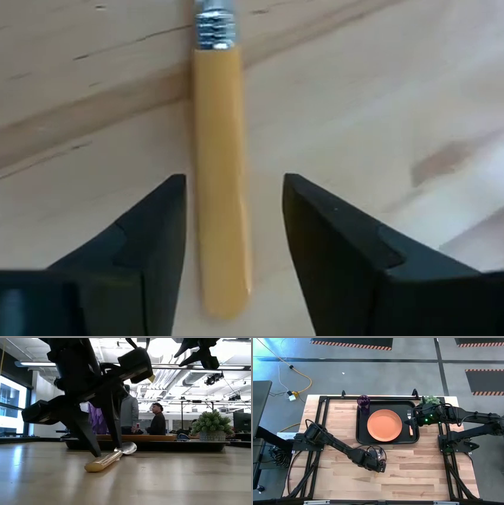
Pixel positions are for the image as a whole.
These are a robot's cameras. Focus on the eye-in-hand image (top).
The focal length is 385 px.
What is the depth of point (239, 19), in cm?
11.5
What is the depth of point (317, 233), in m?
0.081
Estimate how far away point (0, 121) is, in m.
0.098
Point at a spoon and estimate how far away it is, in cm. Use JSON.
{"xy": [220, 171], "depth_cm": 11.9}
